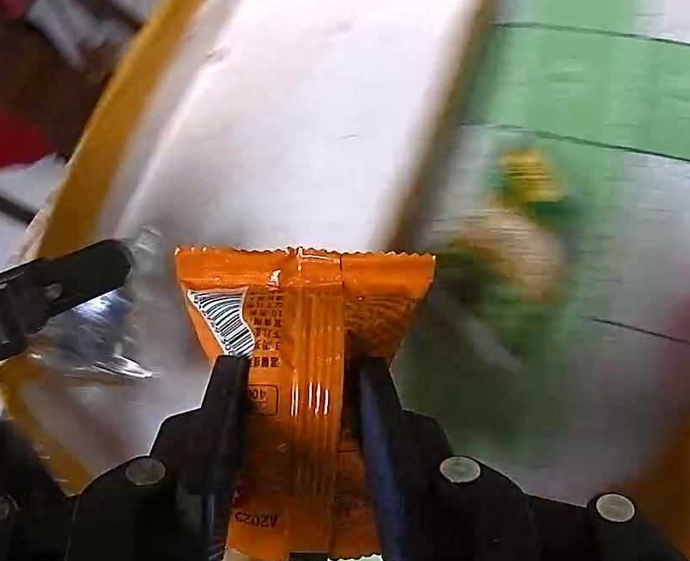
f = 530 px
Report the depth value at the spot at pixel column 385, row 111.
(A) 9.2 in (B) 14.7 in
A
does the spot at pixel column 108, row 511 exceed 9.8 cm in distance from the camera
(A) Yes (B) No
B
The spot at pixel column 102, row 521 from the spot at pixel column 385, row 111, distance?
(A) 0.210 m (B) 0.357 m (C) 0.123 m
A
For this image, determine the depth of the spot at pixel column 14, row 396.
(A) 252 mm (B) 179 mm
A
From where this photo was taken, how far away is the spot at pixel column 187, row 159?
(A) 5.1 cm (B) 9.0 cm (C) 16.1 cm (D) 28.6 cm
D
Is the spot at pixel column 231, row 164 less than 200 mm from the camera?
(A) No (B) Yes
A
